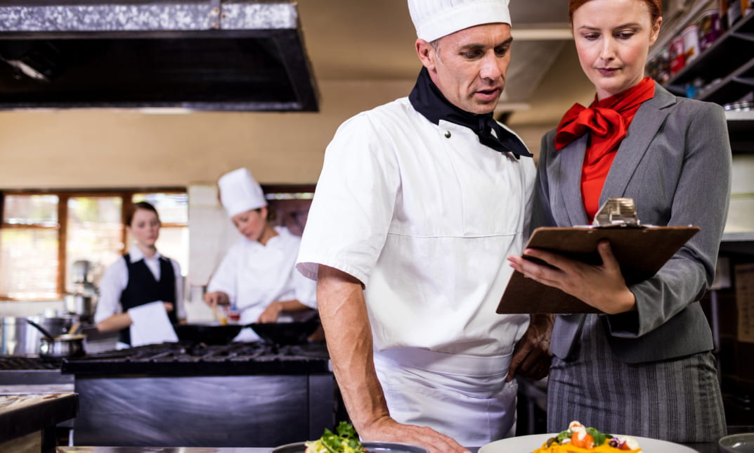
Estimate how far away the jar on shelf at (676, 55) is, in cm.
275.4
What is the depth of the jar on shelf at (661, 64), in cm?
295.9
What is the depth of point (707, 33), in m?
2.461
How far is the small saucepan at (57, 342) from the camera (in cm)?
251.8
